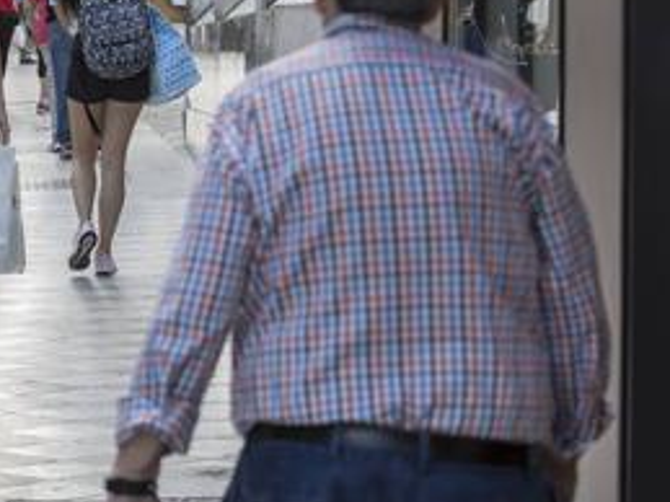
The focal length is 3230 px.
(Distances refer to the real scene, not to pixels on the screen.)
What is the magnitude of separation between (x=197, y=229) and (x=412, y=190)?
0.27 meters

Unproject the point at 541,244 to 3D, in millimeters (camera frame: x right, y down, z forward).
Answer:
(259, -8, 4059)

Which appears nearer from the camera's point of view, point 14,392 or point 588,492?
point 588,492

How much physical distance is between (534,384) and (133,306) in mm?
10280

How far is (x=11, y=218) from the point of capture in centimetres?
1156

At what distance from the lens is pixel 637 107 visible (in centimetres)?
464

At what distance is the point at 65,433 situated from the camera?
1034 cm

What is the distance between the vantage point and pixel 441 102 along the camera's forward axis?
401 centimetres

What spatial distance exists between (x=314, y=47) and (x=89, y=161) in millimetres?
11592

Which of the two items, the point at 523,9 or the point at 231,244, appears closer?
the point at 231,244

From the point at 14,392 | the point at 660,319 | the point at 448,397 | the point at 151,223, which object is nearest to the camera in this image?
the point at 448,397

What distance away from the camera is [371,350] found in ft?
12.8

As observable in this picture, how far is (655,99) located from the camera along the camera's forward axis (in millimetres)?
4629

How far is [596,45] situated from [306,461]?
1.21 m

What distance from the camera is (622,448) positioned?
4.72m

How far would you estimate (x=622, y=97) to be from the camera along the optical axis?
4.71 meters

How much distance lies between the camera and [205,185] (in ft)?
13.2

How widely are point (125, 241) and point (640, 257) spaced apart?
12.9m

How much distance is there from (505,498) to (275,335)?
0.35 meters

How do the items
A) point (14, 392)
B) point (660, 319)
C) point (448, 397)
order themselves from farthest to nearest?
point (14, 392) → point (660, 319) → point (448, 397)

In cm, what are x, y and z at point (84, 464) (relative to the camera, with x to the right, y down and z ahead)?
(-76, 64, 970)

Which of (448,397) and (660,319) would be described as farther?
(660,319)

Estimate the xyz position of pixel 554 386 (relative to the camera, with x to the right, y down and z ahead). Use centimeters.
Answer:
(28, 17, 409)
